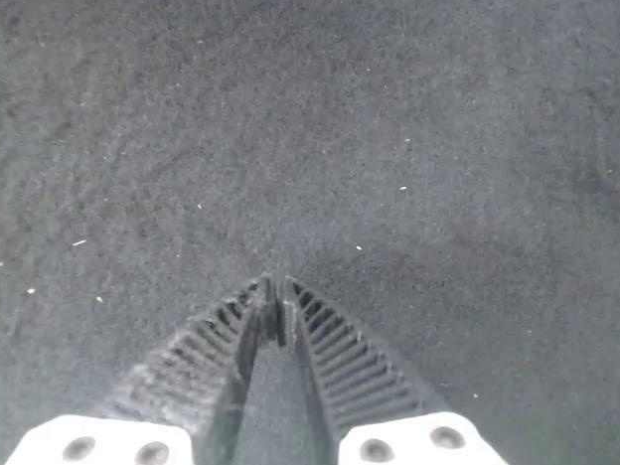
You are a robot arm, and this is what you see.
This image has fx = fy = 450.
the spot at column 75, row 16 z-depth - 147 millimetres
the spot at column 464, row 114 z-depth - 143 millimetres
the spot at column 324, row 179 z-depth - 141 millimetres
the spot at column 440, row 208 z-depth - 141 millimetres
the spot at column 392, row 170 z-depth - 142 millimetres
